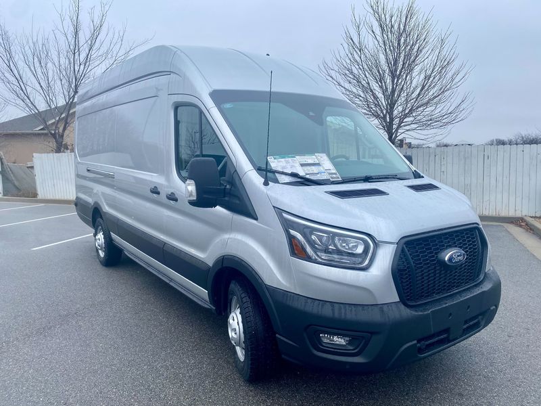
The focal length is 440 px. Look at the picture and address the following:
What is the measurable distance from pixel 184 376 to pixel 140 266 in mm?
3689

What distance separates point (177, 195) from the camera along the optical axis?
4.12 metres

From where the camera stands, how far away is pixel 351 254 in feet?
8.85

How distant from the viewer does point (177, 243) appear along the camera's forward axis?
14.0ft

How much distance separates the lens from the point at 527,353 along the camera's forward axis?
12.5ft

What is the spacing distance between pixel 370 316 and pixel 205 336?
2112mm

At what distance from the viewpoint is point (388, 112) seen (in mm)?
13500

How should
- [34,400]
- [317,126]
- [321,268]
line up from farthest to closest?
[317,126]
[34,400]
[321,268]

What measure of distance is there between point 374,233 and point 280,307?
0.76 metres

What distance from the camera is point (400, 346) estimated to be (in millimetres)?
2668

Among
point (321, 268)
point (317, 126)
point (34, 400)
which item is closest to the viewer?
point (321, 268)

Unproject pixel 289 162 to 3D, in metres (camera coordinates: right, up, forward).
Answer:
(0.14, 0.31, 3.40)

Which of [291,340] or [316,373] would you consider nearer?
[291,340]

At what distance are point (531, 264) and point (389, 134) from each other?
297 inches

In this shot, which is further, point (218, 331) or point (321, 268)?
point (218, 331)

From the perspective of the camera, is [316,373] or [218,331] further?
[218,331]

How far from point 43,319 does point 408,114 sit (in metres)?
11.6

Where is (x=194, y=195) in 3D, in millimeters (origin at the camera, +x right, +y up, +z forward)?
(-581, 59, 3391)

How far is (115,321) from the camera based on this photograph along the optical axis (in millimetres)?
4672

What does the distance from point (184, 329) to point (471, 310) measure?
2.68 m

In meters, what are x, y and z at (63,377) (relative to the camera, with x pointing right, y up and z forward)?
(-1.66, -1.39, 3.55)

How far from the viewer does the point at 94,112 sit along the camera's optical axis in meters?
6.97

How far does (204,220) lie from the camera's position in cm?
373
